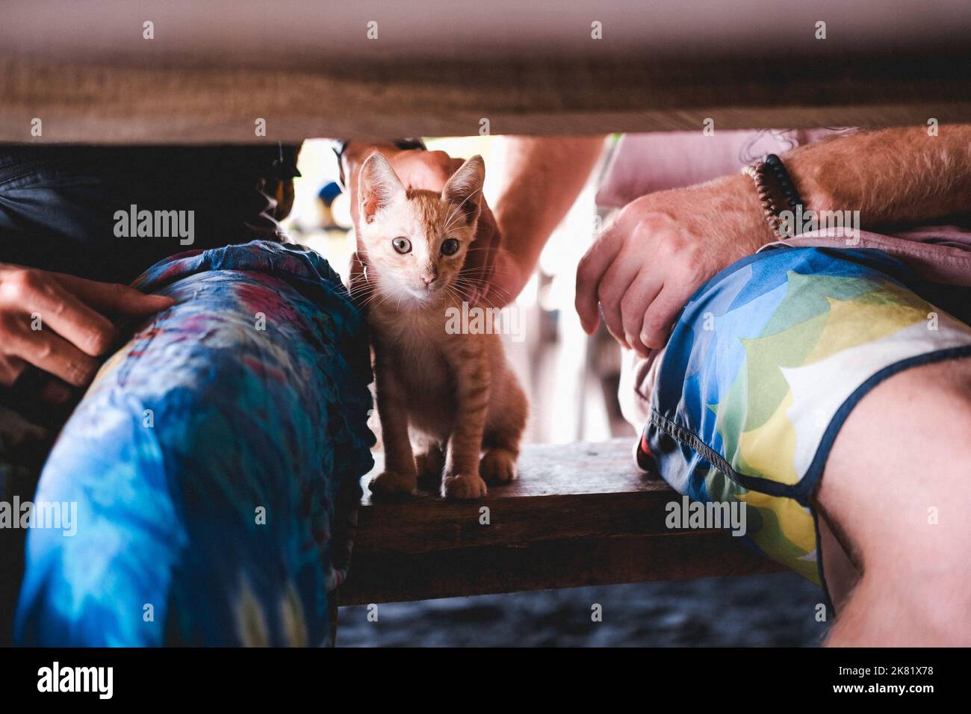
The surface at 714,81 has a depth from the camera of 31.9 centimeters.
Between the beaded bracelet at pixel 774,187 and the ginger kitten at pixel 418,342, the greater distance from the camera belongs to the ginger kitten.
In this image, the depth of the wooden bench seat at pixel 538,532 is roughly 55.8 centimeters.
The camera sees the surface at 479,72 at a depth of 31.7 centimeters.
The distance from the camera to the surface at 71,594 is 33.5 centimeters.
